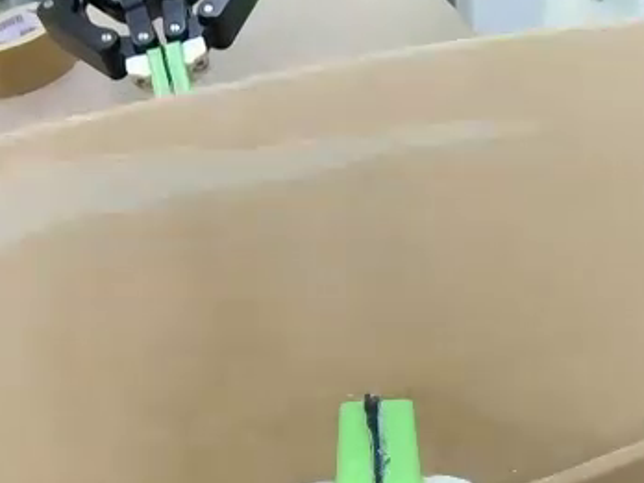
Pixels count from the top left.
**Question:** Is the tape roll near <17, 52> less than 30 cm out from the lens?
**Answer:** no

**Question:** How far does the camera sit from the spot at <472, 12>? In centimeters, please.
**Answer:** 192.8 cm

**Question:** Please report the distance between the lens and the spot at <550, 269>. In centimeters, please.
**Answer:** 16.1 cm

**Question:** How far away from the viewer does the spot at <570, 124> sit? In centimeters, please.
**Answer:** 15.7 cm

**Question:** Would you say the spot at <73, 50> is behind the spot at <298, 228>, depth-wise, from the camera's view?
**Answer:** yes

